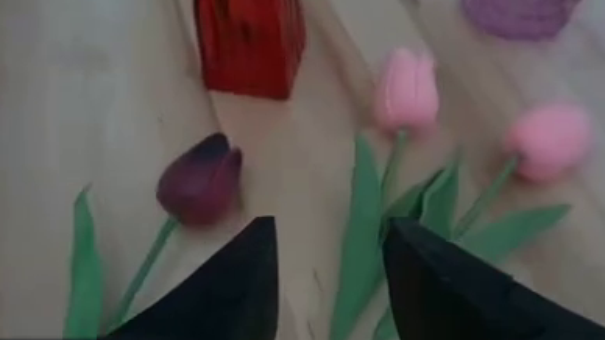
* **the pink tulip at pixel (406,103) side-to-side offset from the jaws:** 5 cm to the right
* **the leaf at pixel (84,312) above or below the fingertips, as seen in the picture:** below
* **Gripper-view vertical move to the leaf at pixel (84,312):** down
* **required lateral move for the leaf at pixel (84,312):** left
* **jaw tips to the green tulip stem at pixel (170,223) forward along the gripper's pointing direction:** 12 cm
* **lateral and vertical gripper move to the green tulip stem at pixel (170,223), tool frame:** 7 cm to the left and 7 cm down
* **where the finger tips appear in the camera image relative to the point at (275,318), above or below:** above
